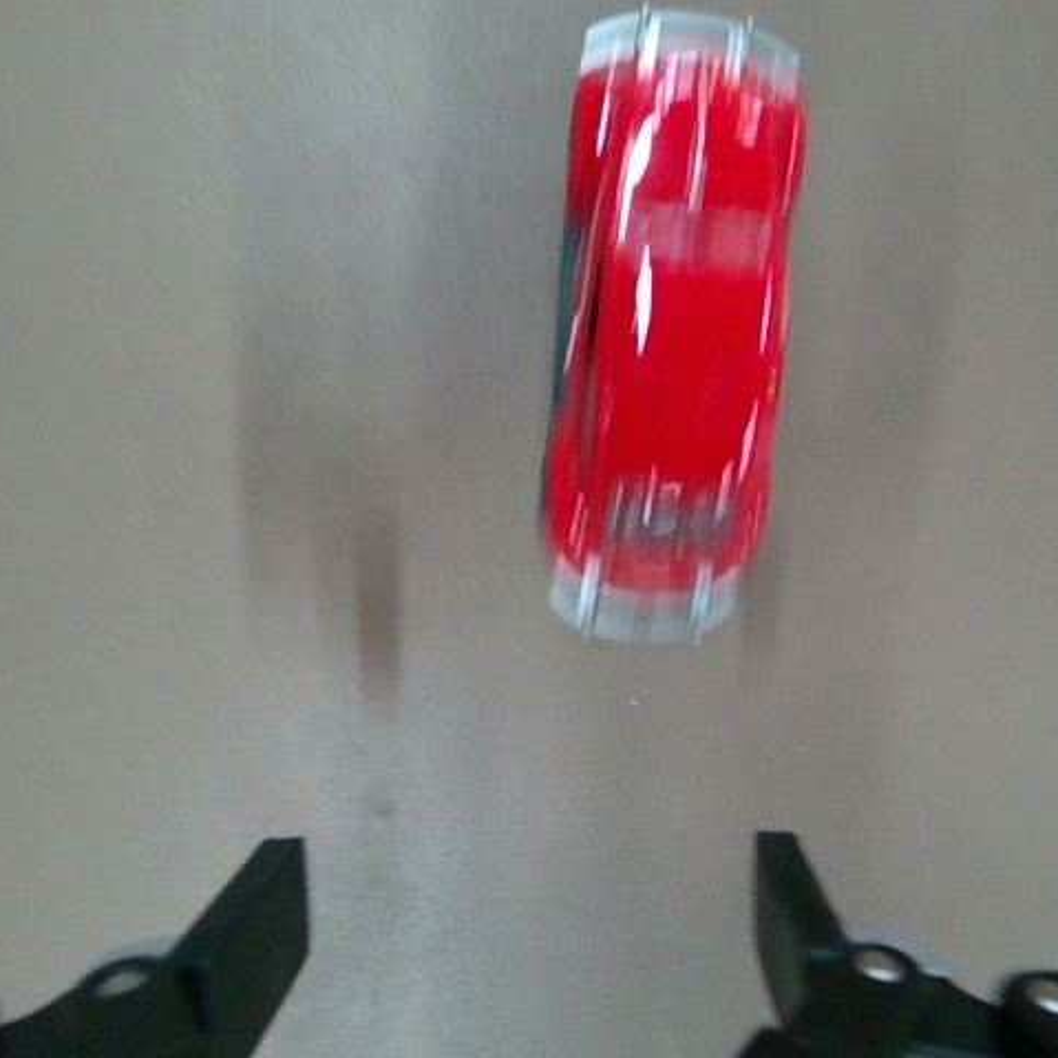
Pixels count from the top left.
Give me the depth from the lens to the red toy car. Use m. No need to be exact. 0.14
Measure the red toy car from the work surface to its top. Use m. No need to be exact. 0.04
